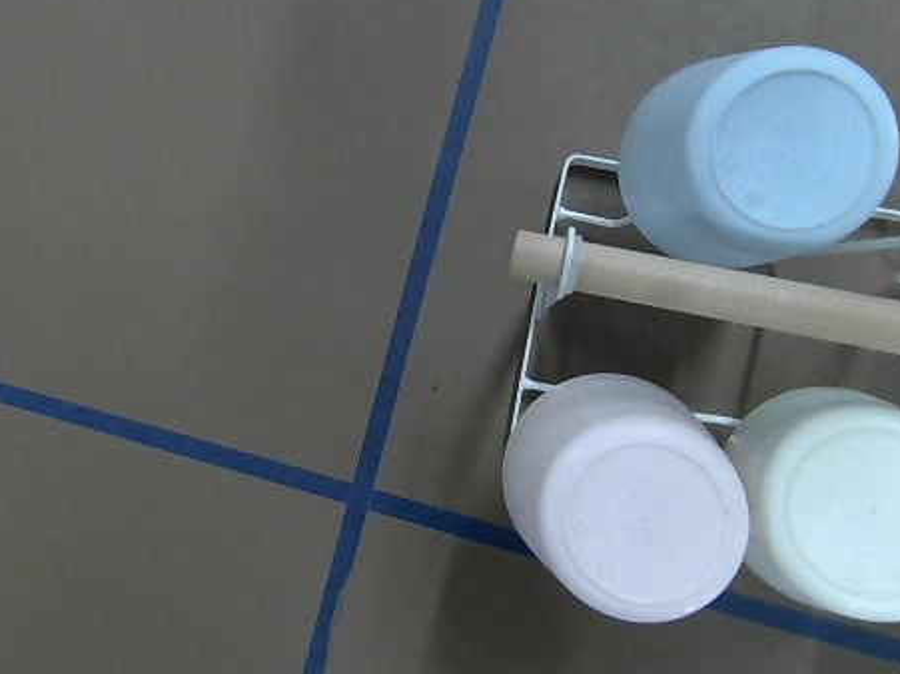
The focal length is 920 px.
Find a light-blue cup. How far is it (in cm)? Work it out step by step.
Location: (757, 156)
Edges: (620, 187), (897, 125)
Size in pixels = sqrt((897 - 620)^2 + (187 - 125)^2) = 284 px
Physical size: about 8.1 cm
Distance from the camera = focal length * physical size / size in pixels = 920 * 8.1 / 284 = 26.2 cm
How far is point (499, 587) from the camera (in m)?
0.41
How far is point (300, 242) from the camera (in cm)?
43.8
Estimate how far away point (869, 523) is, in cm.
24.2
